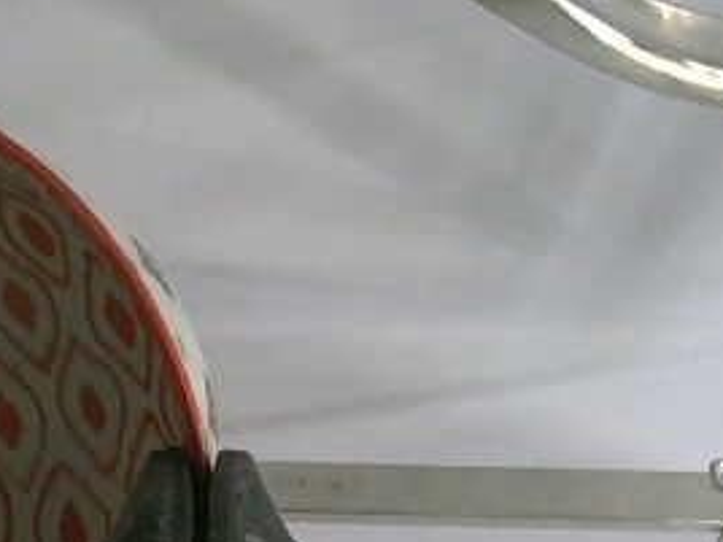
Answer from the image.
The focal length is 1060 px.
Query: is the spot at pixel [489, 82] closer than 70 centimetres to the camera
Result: yes
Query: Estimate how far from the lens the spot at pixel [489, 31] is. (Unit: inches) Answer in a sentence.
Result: From the viewpoint of this photo, the spot at pixel [489, 31] is 12.0 inches away.
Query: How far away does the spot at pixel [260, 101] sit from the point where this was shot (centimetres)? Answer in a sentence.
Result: The depth of the spot at pixel [260, 101] is 31.5 centimetres.
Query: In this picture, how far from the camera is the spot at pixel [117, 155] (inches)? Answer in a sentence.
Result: The spot at pixel [117, 155] appears at a camera distance of 12.9 inches.
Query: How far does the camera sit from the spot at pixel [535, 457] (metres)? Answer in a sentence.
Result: From where the picture was taken, the spot at pixel [535, 457] is about 0.532 metres away.
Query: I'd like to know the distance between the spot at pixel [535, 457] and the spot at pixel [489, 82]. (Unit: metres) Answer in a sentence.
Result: The actual distance between the spot at pixel [535, 457] and the spot at pixel [489, 82] is close to 0.263 metres.
